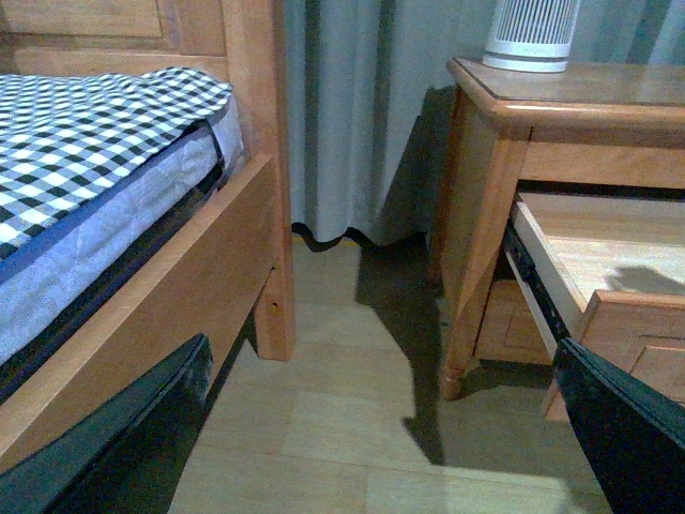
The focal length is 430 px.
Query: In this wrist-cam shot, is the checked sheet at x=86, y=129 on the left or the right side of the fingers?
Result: left
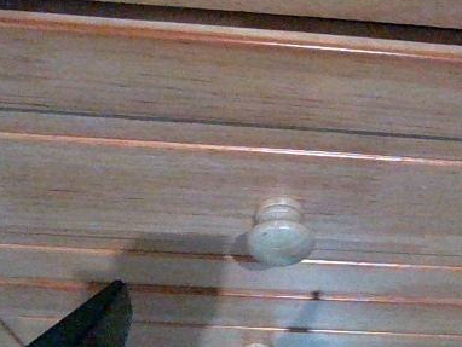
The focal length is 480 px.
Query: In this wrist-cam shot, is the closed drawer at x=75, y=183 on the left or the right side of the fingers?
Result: left
